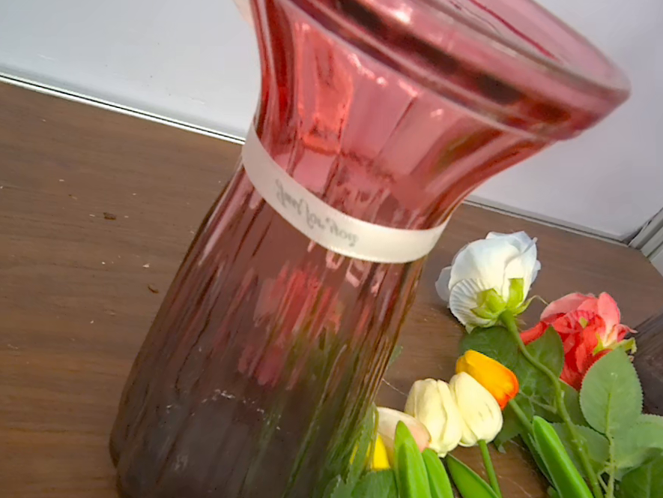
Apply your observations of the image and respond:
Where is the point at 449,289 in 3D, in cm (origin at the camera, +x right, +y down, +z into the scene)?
(9.7, 3.3, 41.1)

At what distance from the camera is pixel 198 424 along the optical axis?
16.5 cm

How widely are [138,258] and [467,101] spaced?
0.275 m

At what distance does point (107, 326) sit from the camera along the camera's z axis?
0.279 meters

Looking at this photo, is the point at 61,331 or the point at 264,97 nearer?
the point at 264,97

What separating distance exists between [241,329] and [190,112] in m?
0.386

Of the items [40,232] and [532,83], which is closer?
[532,83]

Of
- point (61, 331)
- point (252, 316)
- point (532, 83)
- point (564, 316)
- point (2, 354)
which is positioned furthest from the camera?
point (564, 316)

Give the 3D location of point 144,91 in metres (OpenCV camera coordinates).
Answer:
(-0.166, -0.127, 0.474)

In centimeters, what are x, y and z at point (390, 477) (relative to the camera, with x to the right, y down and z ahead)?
(2.9, 10.5, 23.6)

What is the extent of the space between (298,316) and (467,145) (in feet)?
0.211

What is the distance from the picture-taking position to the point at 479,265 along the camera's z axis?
1.252ft

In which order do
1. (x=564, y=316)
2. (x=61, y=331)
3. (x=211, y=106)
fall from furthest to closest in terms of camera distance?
(x=211, y=106), (x=564, y=316), (x=61, y=331)

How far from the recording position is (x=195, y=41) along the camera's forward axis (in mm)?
458

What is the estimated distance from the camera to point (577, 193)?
26.87 inches

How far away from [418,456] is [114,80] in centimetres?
39.5

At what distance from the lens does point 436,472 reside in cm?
24.4

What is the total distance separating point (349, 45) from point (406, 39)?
0.035 feet

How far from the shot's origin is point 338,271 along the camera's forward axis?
0.135m

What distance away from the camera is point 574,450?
31.9cm

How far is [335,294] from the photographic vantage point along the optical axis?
0.456 ft

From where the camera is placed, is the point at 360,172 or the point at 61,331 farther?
the point at 61,331

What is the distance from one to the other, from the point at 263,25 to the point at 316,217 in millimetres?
40
